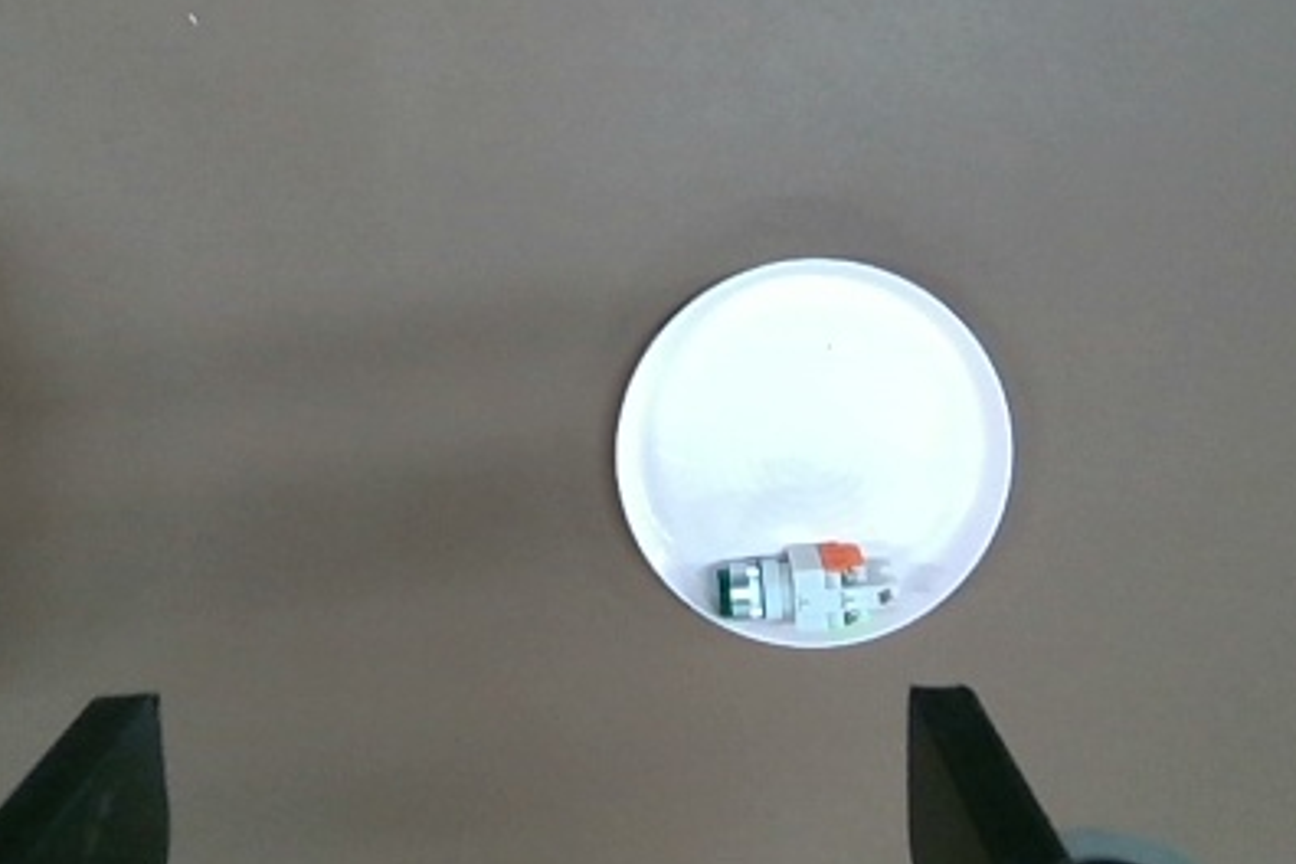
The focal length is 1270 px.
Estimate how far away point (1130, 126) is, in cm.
59.2
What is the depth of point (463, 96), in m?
0.598
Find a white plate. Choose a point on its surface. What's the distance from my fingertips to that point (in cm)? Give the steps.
Where the fingertips would meet: pixel (536, 715), depth ≈ 16.4 cm
White plate: pixel (813, 404), depth ≈ 60.3 cm
Forward = object depth − fingertip depth = 60.3 − 16.4 = 43.9 cm
Right of the fingertips ≈ 10.3 cm
Down from the fingertips ≈ 1.2 cm
Distance = √(forward² + right² + down²) = √(43.9² + 10.3² + 1.2²) = 45.1 cm
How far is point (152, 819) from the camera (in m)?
0.145
